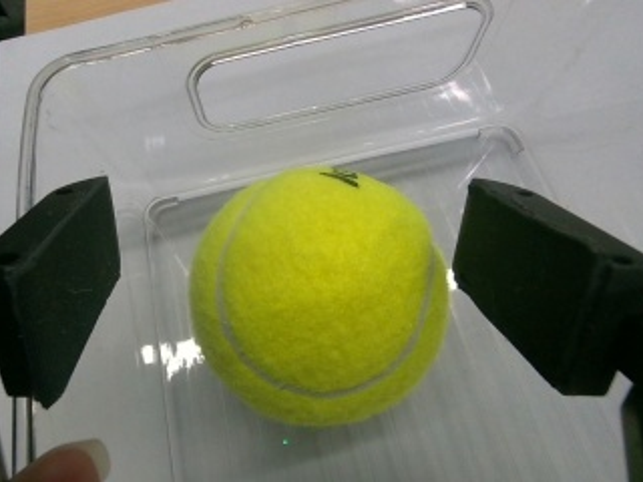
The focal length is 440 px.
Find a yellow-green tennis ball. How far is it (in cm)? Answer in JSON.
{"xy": [320, 290], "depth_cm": 8.5}
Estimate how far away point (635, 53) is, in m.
0.179
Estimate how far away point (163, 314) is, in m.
0.154
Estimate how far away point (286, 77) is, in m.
0.192
